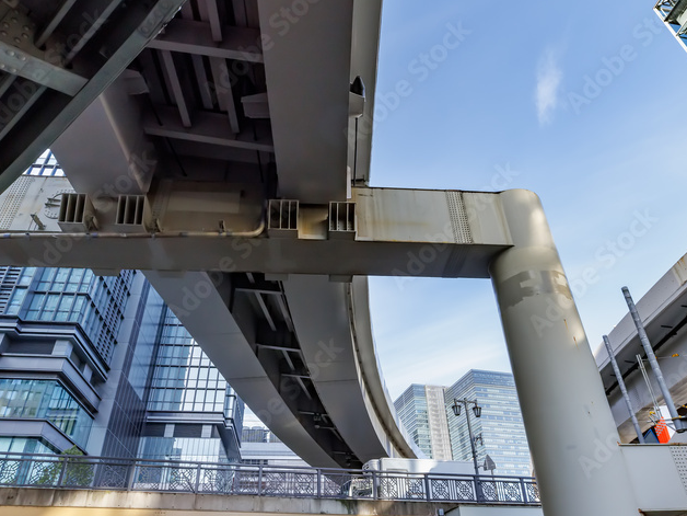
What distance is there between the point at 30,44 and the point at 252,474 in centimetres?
1072

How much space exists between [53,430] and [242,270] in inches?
1448

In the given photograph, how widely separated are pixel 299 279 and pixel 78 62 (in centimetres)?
737

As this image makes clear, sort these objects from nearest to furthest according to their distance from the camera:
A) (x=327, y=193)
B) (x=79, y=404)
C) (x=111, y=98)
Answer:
(x=111, y=98) < (x=327, y=193) < (x=79, y=404)

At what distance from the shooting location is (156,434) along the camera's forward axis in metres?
59.0

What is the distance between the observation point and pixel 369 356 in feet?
49.5

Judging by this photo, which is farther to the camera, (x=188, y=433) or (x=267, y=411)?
(x=188, y=433)

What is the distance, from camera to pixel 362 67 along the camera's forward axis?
637 cm

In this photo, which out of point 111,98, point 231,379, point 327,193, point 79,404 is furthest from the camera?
point 79,404

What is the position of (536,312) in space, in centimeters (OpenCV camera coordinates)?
(285, 81, 739)

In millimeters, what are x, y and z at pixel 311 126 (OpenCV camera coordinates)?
(-407, -1631, 6136)

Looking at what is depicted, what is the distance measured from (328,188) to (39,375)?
38.3 meters

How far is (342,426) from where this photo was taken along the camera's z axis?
19.4 m

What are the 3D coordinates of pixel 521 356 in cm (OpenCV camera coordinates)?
(257, 143, 722)

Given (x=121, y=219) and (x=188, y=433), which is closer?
(x=121, y=219)

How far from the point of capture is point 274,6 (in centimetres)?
468

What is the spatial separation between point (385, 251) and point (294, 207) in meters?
1.66

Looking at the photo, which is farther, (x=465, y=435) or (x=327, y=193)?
(x=465, y=435)

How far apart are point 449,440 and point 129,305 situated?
52.8 metres

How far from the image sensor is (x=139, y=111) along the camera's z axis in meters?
7.35

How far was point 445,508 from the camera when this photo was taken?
11.5m

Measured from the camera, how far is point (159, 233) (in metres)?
7.57

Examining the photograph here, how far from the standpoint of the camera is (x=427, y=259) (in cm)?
833
